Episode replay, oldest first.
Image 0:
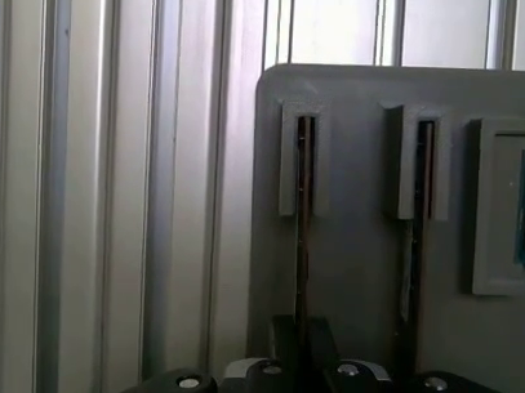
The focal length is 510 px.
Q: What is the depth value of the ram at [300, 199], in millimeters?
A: 169 millimeters
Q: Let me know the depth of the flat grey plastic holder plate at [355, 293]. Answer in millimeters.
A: 177 millimeters
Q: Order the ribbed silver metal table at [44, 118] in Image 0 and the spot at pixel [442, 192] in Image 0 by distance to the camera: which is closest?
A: the spot at pixel [442, 192] in Image 0
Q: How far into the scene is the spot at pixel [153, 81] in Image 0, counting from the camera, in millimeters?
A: 181 millimeters
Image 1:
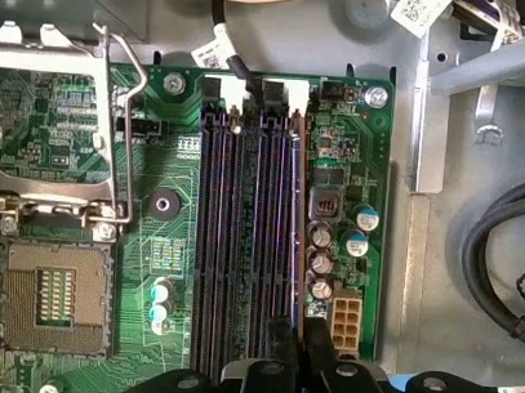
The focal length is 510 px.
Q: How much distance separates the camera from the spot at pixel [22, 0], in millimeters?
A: 135 millimeters
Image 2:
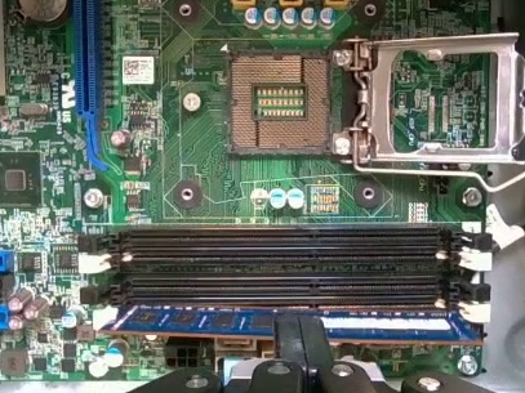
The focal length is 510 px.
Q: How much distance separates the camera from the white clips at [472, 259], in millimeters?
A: 199 millimeters
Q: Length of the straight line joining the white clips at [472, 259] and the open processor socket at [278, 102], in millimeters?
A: 99 millimeters
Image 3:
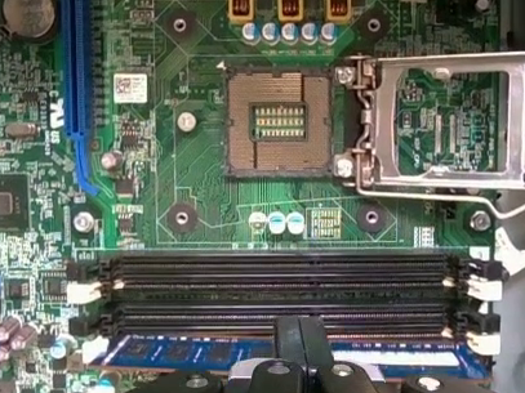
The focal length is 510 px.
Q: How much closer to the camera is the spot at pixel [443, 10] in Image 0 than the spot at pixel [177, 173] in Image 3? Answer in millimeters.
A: 26 millimeters
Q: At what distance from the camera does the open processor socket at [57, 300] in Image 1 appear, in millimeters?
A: 189 millimeters
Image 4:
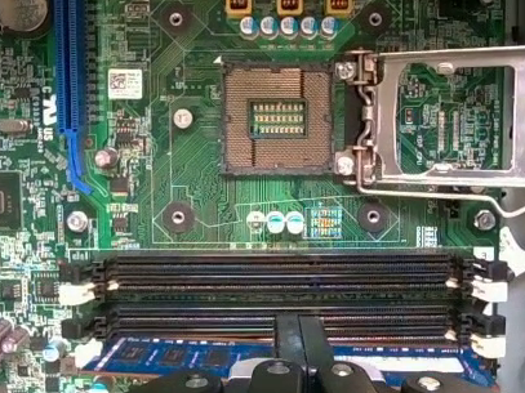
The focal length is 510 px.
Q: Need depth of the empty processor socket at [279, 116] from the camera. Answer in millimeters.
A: 193 millimeters
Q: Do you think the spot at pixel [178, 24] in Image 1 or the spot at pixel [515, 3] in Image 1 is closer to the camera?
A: the spot at pixel [515, 3] in Image 1
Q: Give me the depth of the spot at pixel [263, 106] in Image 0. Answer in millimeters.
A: 175 millimeters
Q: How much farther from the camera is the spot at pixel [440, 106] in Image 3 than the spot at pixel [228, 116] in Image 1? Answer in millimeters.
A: 27 millimeters
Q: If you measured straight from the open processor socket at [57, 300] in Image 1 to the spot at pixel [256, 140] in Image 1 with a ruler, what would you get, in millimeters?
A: 94 millimeters
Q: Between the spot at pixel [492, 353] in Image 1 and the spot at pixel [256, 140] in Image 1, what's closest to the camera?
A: the spot at pixel [256, 140] in Image 1
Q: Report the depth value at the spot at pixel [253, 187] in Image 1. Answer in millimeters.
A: 182 millimeters
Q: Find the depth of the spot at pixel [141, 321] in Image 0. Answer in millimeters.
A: 189 millimeters
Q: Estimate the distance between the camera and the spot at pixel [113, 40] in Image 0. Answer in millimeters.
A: 180 millimeters
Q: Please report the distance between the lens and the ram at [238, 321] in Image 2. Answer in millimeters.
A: 194 millimeters
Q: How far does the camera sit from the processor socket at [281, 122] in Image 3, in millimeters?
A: 199 millimeters
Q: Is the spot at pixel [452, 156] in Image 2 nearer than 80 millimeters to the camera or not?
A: no
